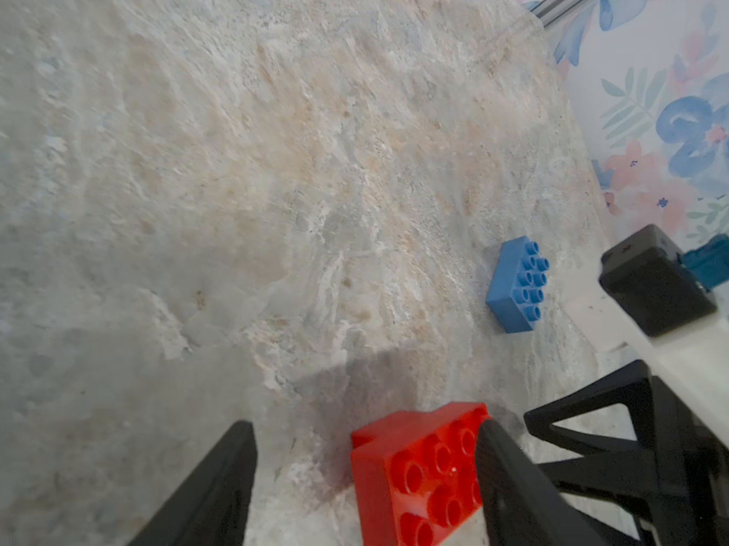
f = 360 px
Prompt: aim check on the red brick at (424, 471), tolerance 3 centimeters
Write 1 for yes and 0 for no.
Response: 0

